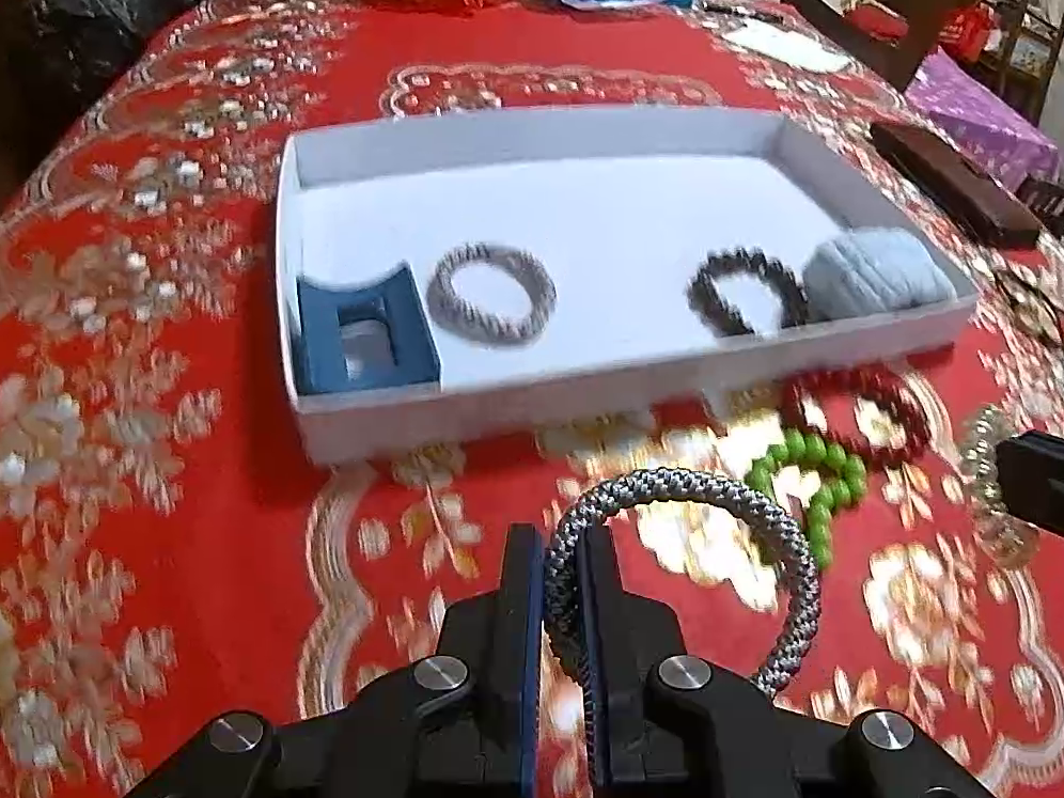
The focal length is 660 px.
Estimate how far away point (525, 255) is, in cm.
30.8
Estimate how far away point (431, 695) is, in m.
0.07
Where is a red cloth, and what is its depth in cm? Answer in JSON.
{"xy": [83, 543], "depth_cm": 19.3}
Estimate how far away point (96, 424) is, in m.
0.23
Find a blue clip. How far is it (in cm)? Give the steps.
Location: (387, 302)
Edge pixels: (300, 334), (428, 322)
Size in pixels = √((428 - 300)² + (334 - 322)²) = 129 px
True size ≈ 4.8 cm
Depth = focal length × true size / size in pixels = 660 × 4.8 / 129 = 24.6 cm
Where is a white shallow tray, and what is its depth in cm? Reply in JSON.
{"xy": [617, 196], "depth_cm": 37.3}
